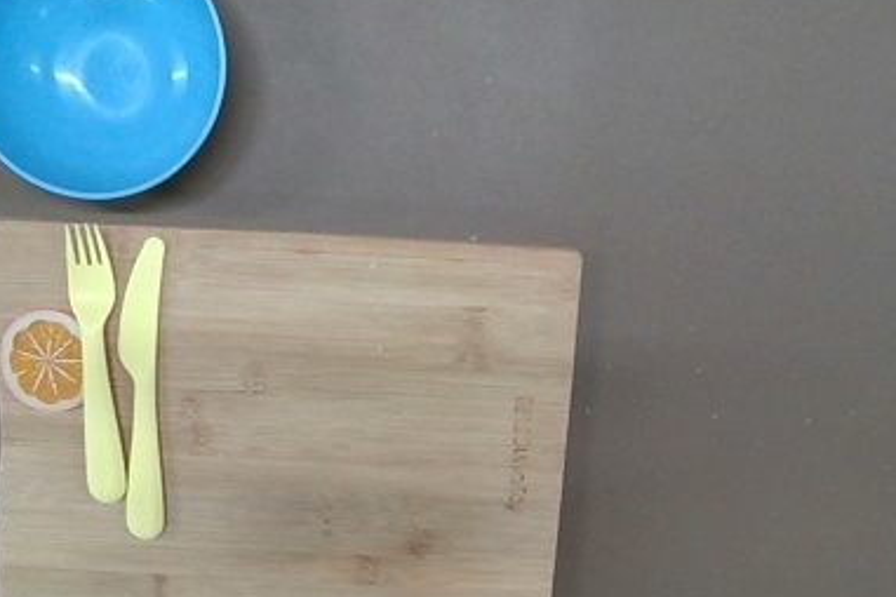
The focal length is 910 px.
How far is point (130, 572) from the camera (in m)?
0.533
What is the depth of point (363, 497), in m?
0.524
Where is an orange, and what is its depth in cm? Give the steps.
Location: (41, 365)
Opposite edges: (41, 311), (41, 410)
Size in pixels = 410 − 311 = 99 px
Actual size ≈ 5.6 cm
Depth = focal length × actual size / size in pixels = 910 × 5.6 / 99 = 51.5 cm
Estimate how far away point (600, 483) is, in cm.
53.3
